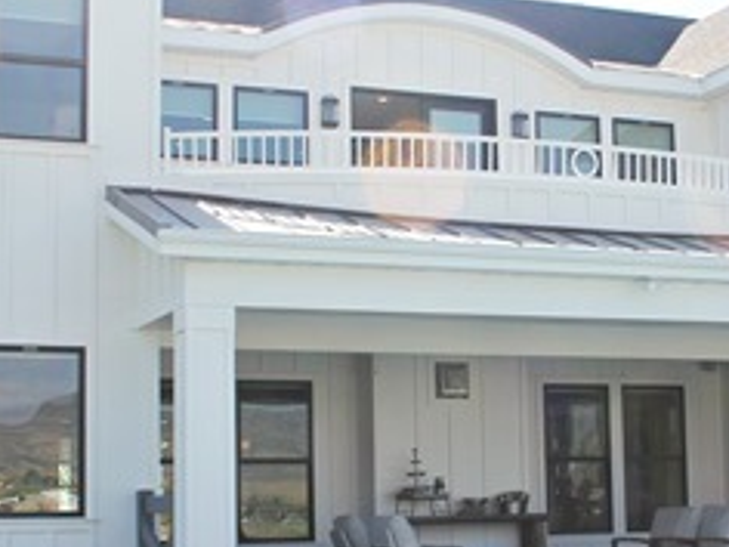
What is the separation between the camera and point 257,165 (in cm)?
1540

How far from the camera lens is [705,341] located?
53.1ft

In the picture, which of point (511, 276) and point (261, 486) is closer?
point (511, 276)

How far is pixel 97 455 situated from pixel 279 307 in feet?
8.16

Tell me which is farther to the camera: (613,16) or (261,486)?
(613,16)

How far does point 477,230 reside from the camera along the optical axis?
47.6 feet

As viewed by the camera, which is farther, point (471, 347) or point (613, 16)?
point (613, 16)

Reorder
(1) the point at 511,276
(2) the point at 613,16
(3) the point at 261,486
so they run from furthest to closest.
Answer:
(2) the point at 613,16, (3) the point at 261,486, (1) the point at 511,276

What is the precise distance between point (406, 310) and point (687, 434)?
6.70 metres

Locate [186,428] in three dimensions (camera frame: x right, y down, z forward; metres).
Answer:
(-1.32, 1.15, 12.25)

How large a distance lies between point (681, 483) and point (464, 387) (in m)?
3.16

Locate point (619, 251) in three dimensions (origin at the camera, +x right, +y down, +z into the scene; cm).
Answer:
(216, -18, 1366)

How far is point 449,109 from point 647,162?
7.61ft

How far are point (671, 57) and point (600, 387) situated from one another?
19.8 feet

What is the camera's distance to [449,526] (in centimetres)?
1638

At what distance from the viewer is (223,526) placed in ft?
40.2

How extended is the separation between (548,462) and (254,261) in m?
6.62

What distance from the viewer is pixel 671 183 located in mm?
17019

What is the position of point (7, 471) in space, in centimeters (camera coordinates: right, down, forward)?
(-297, 165, 1383)

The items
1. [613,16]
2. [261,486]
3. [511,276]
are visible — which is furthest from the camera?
[613,16]

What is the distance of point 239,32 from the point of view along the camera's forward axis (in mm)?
17405

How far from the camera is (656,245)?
581 inches

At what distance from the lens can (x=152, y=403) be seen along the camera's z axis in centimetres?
1432
